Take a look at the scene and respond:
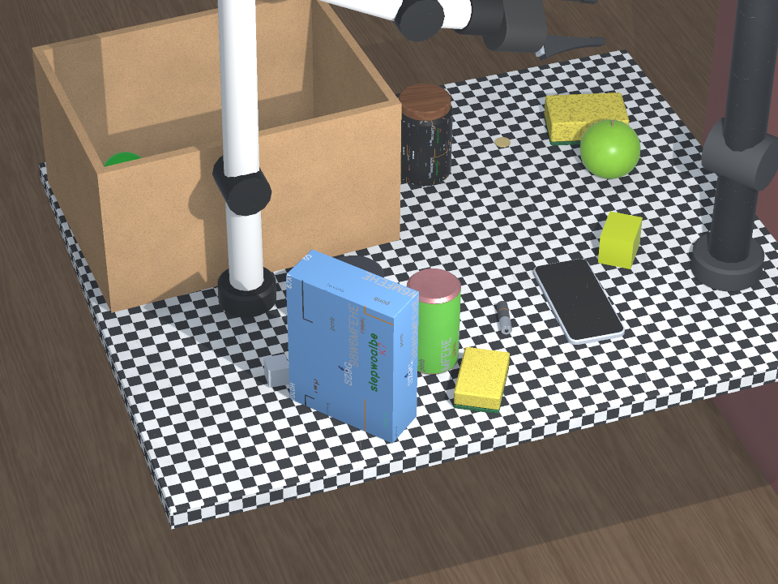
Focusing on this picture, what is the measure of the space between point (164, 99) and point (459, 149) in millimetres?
420

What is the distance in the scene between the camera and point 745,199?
2.671 meters

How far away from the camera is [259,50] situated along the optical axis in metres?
2.909

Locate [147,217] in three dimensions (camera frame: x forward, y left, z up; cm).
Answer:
(263.6, 30.1, 9.2)

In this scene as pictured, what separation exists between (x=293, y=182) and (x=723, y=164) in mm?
541

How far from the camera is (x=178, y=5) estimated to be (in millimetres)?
4485

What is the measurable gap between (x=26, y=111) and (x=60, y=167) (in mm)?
1425

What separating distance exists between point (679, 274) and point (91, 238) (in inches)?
30.10

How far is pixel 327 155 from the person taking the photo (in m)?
2.688

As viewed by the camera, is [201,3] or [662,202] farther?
[201,3]

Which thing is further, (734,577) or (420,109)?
(734,577)

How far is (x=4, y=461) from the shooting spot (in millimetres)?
3426

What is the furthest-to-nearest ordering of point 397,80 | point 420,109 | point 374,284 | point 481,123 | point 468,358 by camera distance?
point 397,80 > point 481,123 > point 420,109 > point 468,358 > point 374,284

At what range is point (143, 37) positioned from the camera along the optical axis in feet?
9.260

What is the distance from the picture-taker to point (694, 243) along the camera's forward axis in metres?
2.771

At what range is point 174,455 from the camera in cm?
250.7

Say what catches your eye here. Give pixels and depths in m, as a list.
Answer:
- block (276, 371): 2.585 m
- jar (425, 135): 2.854 m

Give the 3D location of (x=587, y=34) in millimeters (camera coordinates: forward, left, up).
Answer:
(4408, -413, 536)
